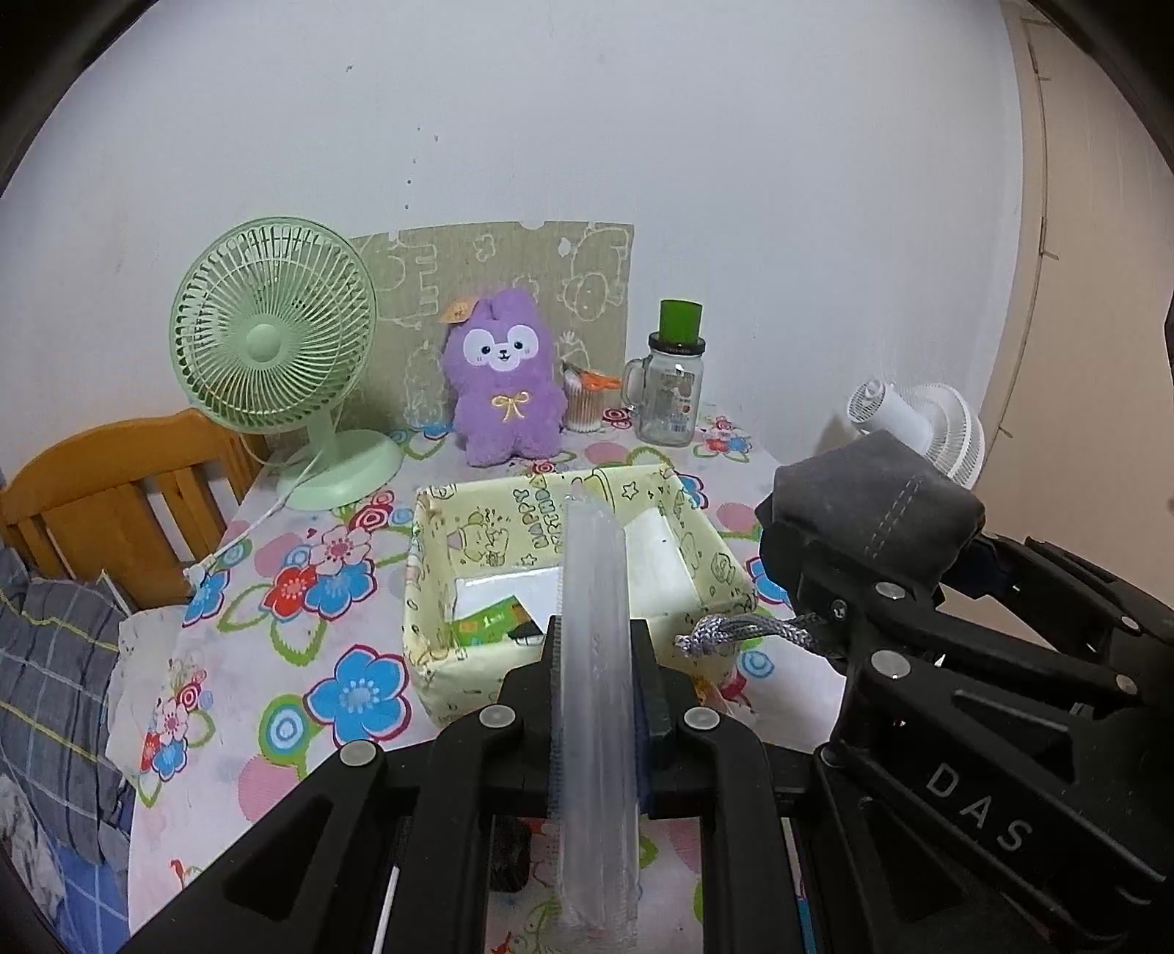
**To set a cup down right next to the green desk fan, which side of the image should it go on, left or right?**
left

**To close the gap between the green desk fan and the purple plush toy by moving only the purple plush toy, which way should the arm slide it in the image, left or right?**
left

**If a robot cleared objects in order of distance from the camera, farthest first, would the purple plush toy be cleared before the green desk fan?**
yes

